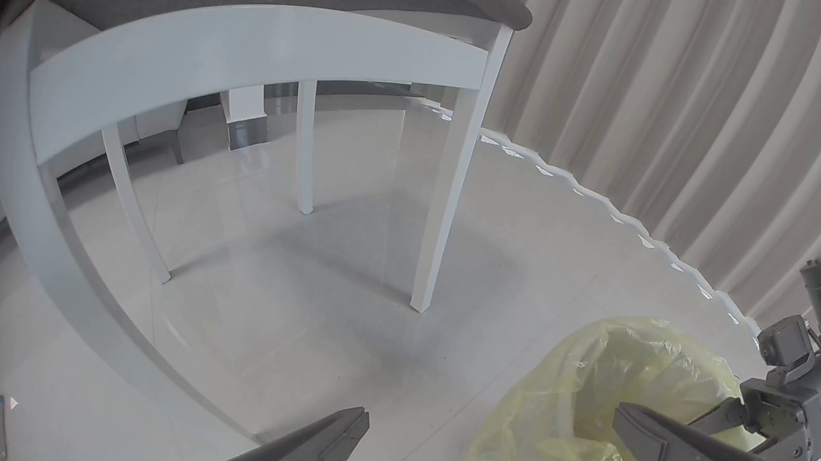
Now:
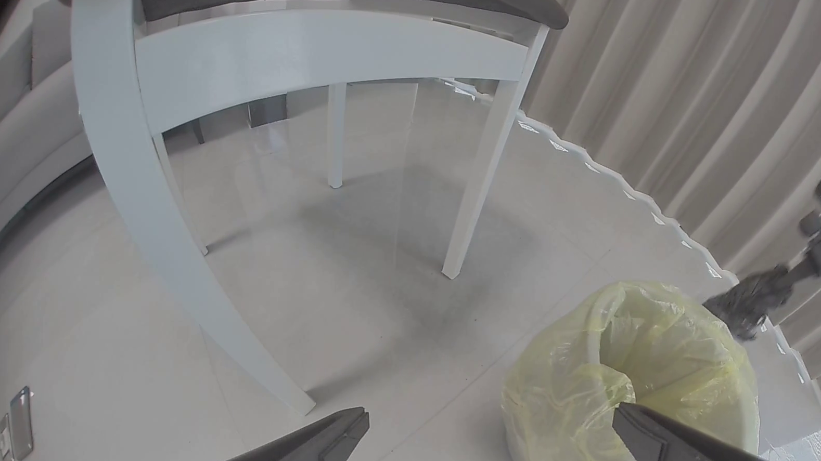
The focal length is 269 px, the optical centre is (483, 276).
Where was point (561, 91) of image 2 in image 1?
[546, 116]
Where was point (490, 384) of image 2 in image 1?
[460, 432]
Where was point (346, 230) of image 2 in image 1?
[311, 258]
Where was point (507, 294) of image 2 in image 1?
[483, 328]
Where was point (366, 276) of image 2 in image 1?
[328, 308]
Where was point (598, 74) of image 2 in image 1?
[582, 97]
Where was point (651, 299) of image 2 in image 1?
[641, 340]
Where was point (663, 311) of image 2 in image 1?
[656, 351]
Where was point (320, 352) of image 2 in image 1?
[272, 391]
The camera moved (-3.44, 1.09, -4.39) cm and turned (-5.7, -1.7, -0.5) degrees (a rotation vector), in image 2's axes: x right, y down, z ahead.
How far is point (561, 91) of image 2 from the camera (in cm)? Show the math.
Match in image 1: (546, 116)
Lens distortion: too large to triangulate
Depth ~ 122.0 cm
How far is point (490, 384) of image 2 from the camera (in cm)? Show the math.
Match in image 1: (460, 432)
Lens distortion: too large to triangulate
Depth ~ 40.5 cm
